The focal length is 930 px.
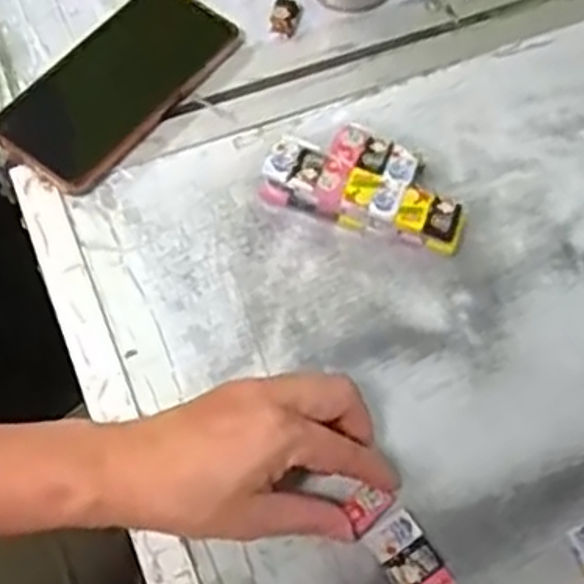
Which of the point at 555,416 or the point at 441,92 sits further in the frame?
the point at 441,92

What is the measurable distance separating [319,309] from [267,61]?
182 millimetres

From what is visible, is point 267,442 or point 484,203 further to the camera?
point 484,203

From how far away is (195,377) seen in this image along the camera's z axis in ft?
1.713

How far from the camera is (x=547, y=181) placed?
0.592 m

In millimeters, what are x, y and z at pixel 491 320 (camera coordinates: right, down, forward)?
(115, 16, 549)

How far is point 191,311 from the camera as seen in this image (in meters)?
0.542

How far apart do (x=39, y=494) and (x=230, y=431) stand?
92 millimetres

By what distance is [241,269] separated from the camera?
55.3cm

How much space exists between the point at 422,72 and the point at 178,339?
0.248 m

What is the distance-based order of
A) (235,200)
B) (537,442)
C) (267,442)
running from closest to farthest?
1. (267,442)
2. (537,442)
3. (235,200)

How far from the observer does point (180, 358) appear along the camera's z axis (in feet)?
1.727

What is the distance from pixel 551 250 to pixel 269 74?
0.698ft

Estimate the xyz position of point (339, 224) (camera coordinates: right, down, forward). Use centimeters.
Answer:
(2.9, -4.1, 56.6)

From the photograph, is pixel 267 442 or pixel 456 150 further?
pixel 456 150

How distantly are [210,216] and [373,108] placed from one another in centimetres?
13.3

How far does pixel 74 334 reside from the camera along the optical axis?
52.9 cm

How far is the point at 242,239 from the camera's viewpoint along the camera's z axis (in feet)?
1.844

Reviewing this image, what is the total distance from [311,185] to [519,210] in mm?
132

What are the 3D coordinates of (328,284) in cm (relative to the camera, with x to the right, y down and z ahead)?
(2.2, -0.4, 55.6)

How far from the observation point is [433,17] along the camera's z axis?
2.100ft

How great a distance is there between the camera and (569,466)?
20.27 inches

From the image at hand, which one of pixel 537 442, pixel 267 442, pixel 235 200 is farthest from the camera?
pixel 235 200
